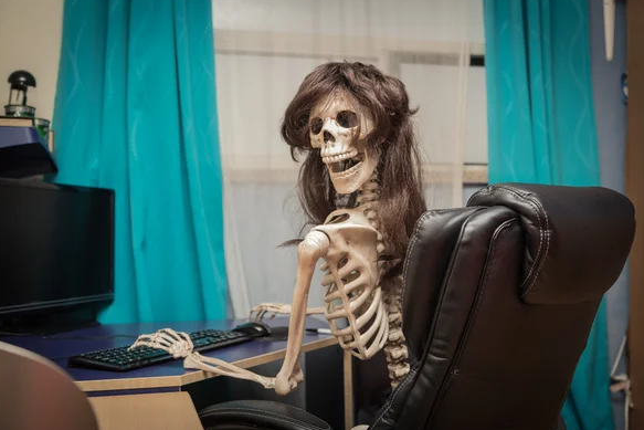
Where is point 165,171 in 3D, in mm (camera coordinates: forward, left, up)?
(2107, 568, 156)

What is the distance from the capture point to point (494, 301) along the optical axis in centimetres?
82

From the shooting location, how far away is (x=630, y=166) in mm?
2387

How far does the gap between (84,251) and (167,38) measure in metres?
0.81

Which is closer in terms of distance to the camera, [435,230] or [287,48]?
[435,230]

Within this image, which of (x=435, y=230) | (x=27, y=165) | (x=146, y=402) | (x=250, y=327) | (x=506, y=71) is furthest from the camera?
(x=506, y=71)

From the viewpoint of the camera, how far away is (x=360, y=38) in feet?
7.63

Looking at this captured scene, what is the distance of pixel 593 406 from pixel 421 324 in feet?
6.12

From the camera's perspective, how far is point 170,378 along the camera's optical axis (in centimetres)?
116

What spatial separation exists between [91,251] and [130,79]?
0.62 meters

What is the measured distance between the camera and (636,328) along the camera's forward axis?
2313 millimetres

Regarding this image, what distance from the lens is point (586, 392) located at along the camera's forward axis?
91.9 inches

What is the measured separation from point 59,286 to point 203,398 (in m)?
0.61

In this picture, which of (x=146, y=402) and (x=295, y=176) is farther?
(x=295, y=176)

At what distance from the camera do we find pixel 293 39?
2275 millimetres

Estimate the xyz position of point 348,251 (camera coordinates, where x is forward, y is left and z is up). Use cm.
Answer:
(132, -6, -8)

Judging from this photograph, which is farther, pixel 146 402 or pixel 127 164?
pixel 127 164

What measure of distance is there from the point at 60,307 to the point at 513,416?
56.4 inches

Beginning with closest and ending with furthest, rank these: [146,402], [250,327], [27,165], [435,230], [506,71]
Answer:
[435,230]
[146,402]
[250,327]
[27,165]
[506,71]

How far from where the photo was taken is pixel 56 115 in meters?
2.04

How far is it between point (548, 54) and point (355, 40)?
31.4 inches

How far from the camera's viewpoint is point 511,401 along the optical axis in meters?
0.89

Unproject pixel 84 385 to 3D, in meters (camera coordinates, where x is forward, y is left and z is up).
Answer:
(1.11, 0.45, -0.33)
